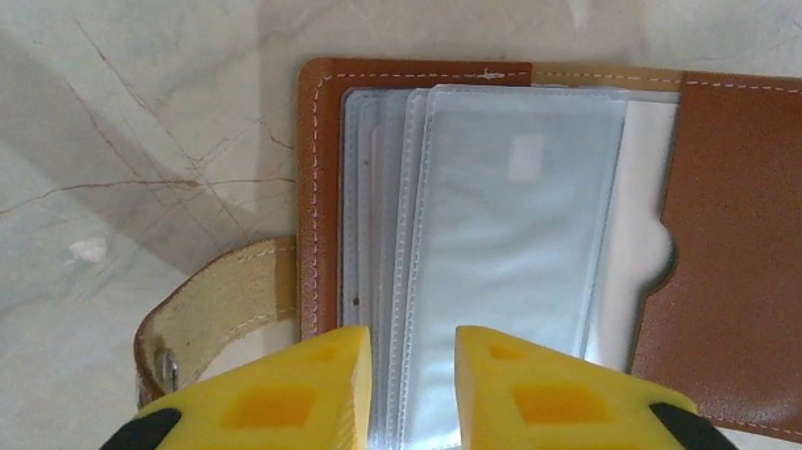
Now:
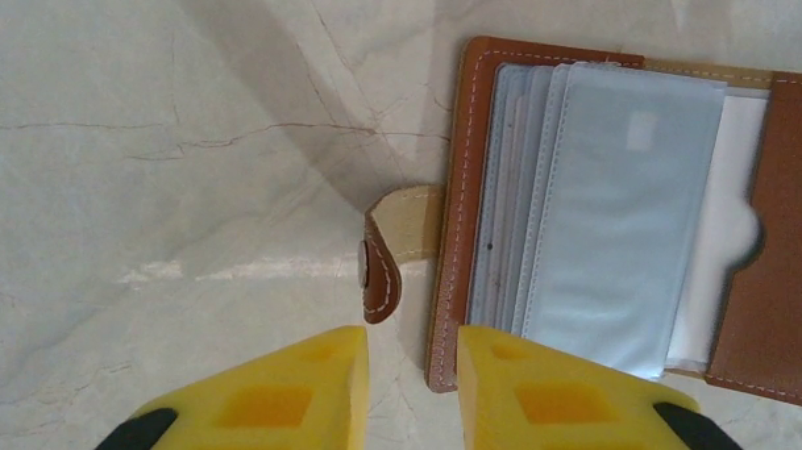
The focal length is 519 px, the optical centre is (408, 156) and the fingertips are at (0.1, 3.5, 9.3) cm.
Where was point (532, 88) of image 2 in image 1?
[387, 118]
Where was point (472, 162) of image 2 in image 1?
[324, 209]
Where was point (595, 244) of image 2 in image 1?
[480, 289]
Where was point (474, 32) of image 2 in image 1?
[314, 51]
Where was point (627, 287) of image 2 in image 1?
[524, 330]
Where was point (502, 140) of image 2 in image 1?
[357, 180]
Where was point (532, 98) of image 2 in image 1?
[389, 129]
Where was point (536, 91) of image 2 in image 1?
[393, 121]
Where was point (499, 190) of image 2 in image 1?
[361, 237]
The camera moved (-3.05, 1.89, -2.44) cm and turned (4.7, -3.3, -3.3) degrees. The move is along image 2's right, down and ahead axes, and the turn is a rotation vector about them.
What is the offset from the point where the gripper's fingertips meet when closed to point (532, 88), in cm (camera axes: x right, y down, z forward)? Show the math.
Same point in image 1: (387, 118)
Lens distortion: small
With the camera's turn undone = (387, 118) rotated by (-4.7, 3.3, 3.3) degrees = (418, 160)
Disparity in x = 418 - 532 = -114 px
Pixels from centre = 418 - 408 = 10 px
Depth = (focal length * move right - pixels from centre * move ahead) / disparity = (519 * (-3.05) - 10 * (-2.44)) / (-114) = (-1582.95 - (-24.4)) / (-114) = -1558.55 / (-114) = 13.7 cm
Right of the camera = (x - centre x) * depth / focal length = (532 - 408) * 13.7 / 519 = 3.3 cm
Down from the camera = (y - centre y) * depth / focal length = (88 - 156) * 13.7 / 519 = -1.8 cm
From the fingertips = (right, down, depth) - fingertips = (3.3, -1.8, 13.7) - (0.1, 3.5, 9.3) = (3.2, -5.3, 4.4) cm
Between the fingers? no
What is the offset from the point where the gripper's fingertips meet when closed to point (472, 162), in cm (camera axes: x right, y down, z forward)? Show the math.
Same point in image 1: (324, 209)
Lens distortion: small
With the camera's turn undone = (324, 209) rotated by (-4.7, 3.3, 3.3) degrees = (350, 248)
Disparity in x = 350 - 472 = -122 px
Pixels from centre = 350 - 408 = -58 px
Depth = (focal length * move right - pixels from centre * move ahead) / disparity = (519 * (-3.05) - (-58) * (-2.44)) / (-122) = (-1582.95 - 141.52) / (-122) = -1724.47 / (-122) = 14.1 cm
Right of the camera = (x - centre x) * depth / focal length = (472 - 408) * 14.1 / 519 = 1.7 cm
Down from the camera = (y - centre y) * depth / focal length = (162 - 156) * 14.1 / 519 = 0.2 cm
From the fingertips = (right, down, depth) - fingertips = (1.7, 0.2, 14.1) - (0.1, 3.5, 9.3) = (1.6, -3.3, 4.8) cm
Between the fingers? no
